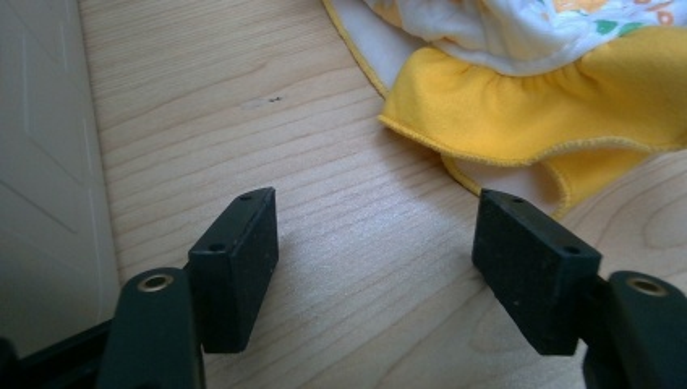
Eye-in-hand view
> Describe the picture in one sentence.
A dark two-jaw gripper is open above a light wood-grain surface, with a white patterned cloth with a yellow ruffle at the top right and a pale panel at the left.
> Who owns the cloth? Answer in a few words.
Can't tell from the photo.
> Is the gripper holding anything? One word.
No
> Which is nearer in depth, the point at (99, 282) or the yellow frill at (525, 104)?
point at (99, 282)
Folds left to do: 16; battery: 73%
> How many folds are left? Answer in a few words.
16 folds
